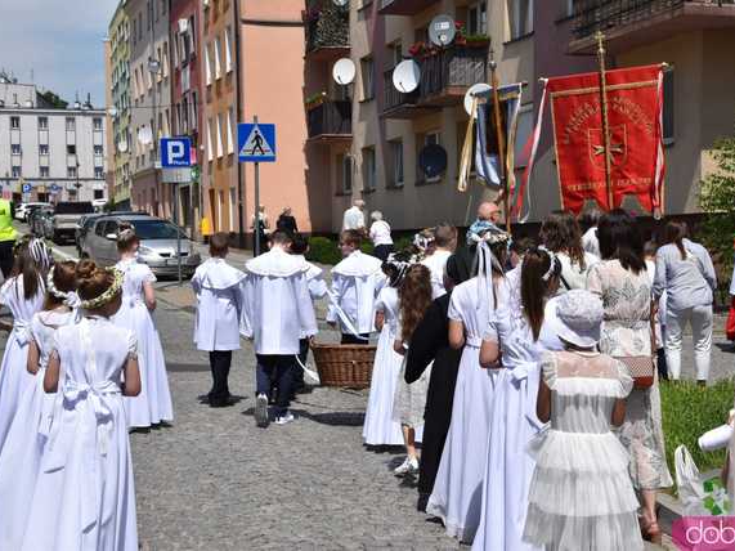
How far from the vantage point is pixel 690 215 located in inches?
766

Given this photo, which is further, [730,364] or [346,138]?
[346,138]

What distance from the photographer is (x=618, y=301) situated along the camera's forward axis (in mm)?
6535

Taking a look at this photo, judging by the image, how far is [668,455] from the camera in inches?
312

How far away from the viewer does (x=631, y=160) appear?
16.2 m

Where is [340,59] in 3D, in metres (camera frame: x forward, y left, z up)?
(37.08, 0.88, 7.03)

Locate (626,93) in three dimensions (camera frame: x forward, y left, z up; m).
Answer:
(15.60, -3.56, 2.51)

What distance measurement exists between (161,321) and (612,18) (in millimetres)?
9615

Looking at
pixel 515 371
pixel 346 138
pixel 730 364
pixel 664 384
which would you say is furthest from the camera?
pixel 346 138

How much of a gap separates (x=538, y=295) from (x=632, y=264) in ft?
3.49

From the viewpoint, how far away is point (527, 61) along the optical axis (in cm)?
2459

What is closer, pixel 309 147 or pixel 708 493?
pixel 708 493

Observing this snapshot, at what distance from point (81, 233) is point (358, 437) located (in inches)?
1106

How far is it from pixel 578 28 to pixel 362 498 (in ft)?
51.9

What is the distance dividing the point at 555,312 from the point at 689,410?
14.8 ft

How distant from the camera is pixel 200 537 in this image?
660cm

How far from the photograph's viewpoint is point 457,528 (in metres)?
6.54

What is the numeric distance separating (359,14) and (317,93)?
633 cm

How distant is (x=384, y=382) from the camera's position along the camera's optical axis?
29.6 ft

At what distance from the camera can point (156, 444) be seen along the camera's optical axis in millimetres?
9463

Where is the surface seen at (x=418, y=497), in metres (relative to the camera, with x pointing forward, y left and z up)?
(7.33, -0.33, -1.43)

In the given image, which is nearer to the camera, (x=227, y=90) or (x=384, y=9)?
(x=384, y=9)

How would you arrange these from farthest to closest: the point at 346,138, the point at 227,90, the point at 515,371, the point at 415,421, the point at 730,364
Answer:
1. the point at 227,90
2. the point at 346,138
3. the point at 730,364
4. the point at 415,421
5. the point at 515,371
